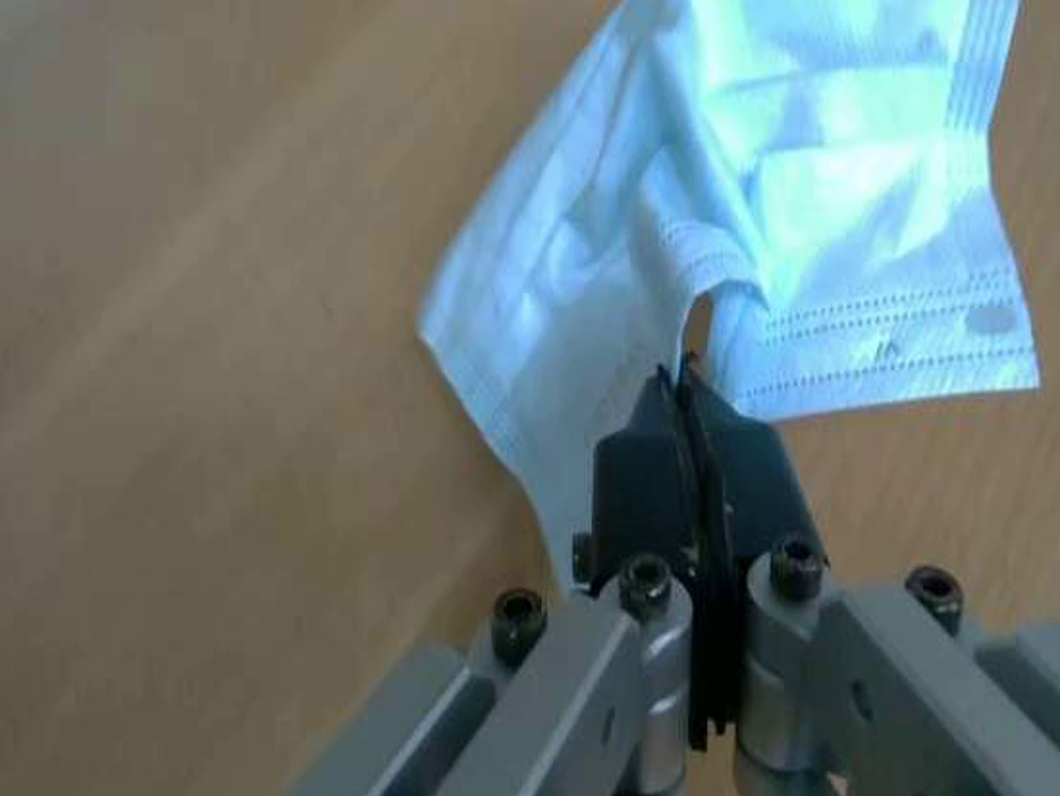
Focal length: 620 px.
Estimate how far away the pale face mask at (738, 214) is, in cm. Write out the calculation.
True size ≈ 17.6 cm
Edges: (430, 344), (991, 108)
Apparent size = sqrt((991 - 430)^2 + (344 - 108)^2) = 609 px
Distance = focal length * true size / apparent size = 620 * 17.6 / 609 = 17.9 cm
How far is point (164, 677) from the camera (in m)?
0.17
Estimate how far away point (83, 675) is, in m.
0.17
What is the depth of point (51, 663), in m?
0.17
